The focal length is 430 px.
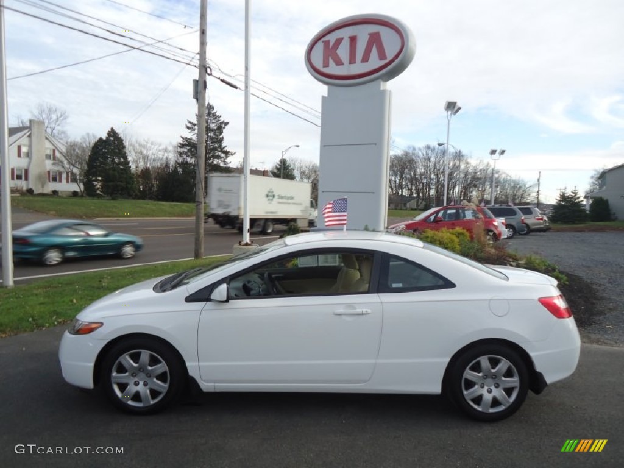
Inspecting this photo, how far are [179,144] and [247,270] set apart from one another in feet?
210

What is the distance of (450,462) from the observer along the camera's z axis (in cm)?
285

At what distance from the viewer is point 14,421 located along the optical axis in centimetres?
337

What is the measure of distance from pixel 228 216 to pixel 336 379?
76.3ft

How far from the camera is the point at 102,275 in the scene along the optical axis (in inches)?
382

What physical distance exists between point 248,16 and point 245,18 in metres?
0.10

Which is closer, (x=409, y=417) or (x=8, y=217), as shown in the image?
(x=409, y=417)

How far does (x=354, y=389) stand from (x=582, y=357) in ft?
10.1

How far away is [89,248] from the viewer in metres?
13.6

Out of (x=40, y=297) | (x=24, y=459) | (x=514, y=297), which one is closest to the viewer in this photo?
(x=24, y=459)

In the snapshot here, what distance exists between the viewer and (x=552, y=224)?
37062 mm

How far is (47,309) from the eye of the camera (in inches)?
254

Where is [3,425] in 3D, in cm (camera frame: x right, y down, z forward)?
(-239, 148, 331)

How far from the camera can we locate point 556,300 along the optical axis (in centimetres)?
346

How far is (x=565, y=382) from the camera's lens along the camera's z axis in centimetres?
415

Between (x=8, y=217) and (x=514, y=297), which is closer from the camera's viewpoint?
(x=514, y=297)

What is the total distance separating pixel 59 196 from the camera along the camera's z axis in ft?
170

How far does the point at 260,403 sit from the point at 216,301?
39.8 inches

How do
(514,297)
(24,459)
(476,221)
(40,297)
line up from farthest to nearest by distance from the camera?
1. (476,221)
2. (40,297)
3. (514,297)
4. (24,459)

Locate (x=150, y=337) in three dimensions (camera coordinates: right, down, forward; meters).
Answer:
(-1.29, 0.83, 3.42)

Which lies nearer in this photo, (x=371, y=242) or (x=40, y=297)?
(x=371, y=242)

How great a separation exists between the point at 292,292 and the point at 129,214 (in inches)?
1497

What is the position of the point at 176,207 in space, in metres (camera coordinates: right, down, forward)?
(-14.11, -2.76, 44.53)
